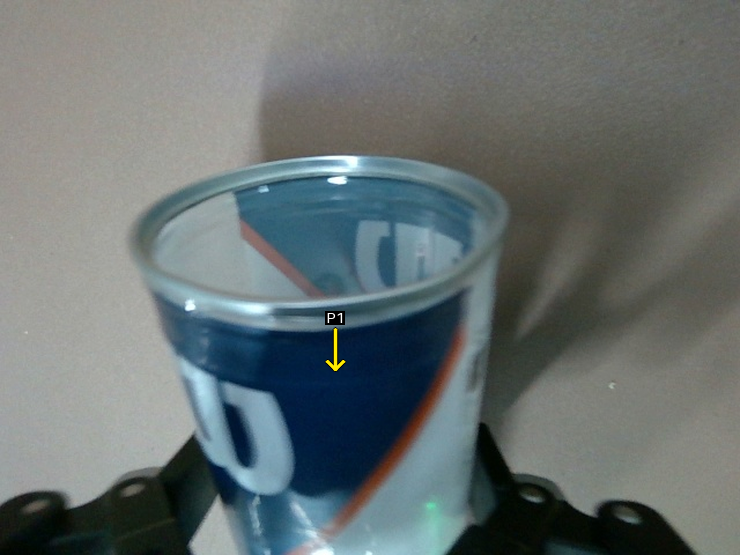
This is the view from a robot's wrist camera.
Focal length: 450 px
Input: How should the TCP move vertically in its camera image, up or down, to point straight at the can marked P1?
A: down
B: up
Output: B
